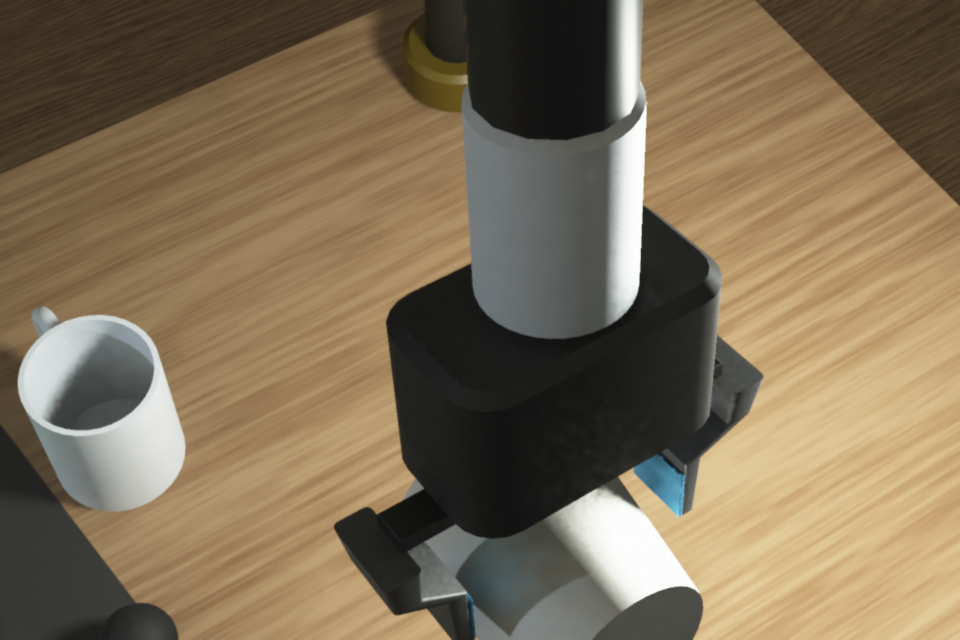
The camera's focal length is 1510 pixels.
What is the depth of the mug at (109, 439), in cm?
84.3
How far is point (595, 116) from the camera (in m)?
0.34
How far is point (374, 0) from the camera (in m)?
2.26
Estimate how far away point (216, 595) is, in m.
0.80
